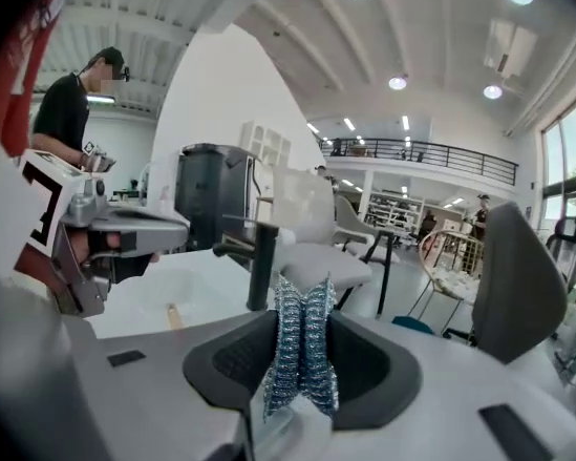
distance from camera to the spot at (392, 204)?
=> Estimated at 447.0 cm.
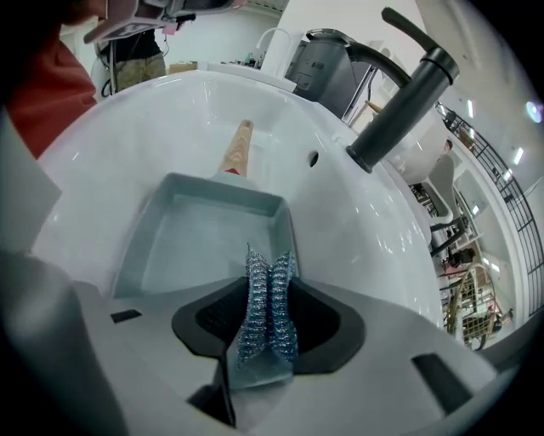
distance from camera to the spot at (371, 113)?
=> Estimated at 65.3 cm.
